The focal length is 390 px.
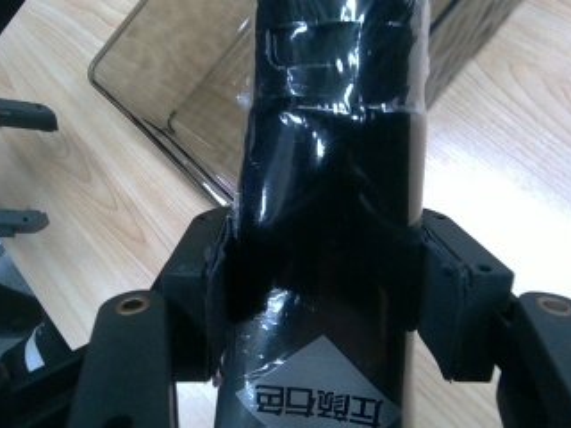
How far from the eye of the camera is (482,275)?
7.0 cm

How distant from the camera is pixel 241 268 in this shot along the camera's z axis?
83mm

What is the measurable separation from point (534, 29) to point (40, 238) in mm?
383

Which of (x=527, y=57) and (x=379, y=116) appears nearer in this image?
(x=379, y=116)

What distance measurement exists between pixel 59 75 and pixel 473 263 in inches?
15.44

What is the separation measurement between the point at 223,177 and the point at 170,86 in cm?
7.8

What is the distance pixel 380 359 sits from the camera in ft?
0.25

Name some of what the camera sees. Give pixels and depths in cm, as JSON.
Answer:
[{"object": "black packet", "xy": [327, 179], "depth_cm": 7.5}, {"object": "bin", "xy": [166, 81], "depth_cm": 27.3}]

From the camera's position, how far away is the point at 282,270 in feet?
0.26

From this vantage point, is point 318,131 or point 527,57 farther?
point 527,57

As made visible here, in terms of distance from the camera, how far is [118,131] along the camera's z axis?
1.028 ft

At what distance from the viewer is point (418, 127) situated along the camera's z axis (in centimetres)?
7.9

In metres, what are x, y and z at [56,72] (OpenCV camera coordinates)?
(-0.211, -0.130, 0.354)

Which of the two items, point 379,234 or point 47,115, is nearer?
point 379,234

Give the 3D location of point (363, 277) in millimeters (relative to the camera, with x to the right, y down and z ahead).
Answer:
(15, 13, 77)

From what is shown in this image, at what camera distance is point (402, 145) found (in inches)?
3.04

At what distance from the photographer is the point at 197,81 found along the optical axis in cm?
29.3
